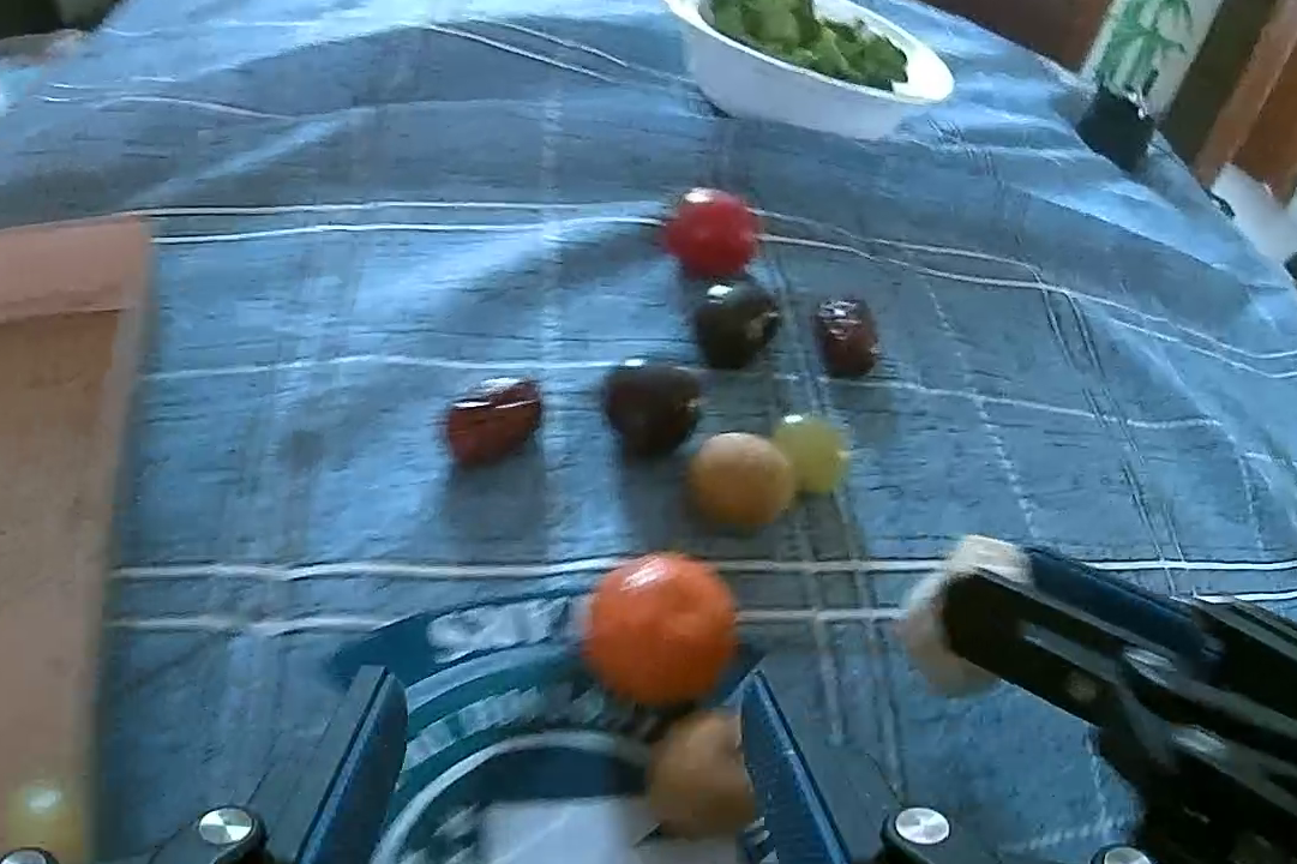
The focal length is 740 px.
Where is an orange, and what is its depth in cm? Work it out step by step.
Position in the image: (658, 640)
Opposite edges: (659, 553), (659, 706)
Size in the image = 706 − 553 = 153 px
True size ≈ 3.4 cm
Distance from the camera = focal length × true size ÷ size in the image = 740 × 3.4 ÷ 153 = 16.4 cm
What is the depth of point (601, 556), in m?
0.19
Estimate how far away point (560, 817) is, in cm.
15.3
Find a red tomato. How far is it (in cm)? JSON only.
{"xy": [712, 228], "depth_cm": 24.2}
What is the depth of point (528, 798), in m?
0.15
